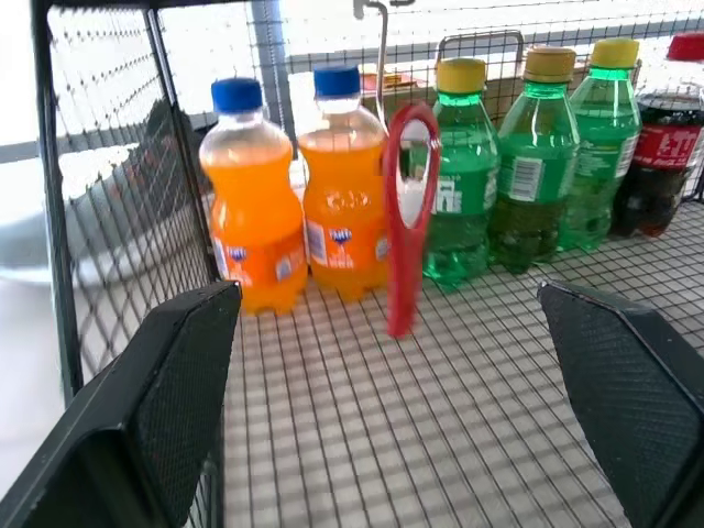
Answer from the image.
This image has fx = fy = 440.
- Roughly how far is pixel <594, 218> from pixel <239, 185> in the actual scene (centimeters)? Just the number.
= 29.2
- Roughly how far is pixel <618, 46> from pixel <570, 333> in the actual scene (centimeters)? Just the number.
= 30.0
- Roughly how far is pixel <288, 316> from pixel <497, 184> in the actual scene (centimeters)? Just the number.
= 18.2
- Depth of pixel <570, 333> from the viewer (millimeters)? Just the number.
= 88
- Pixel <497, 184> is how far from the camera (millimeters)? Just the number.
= 322
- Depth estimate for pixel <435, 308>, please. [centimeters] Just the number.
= 31.5
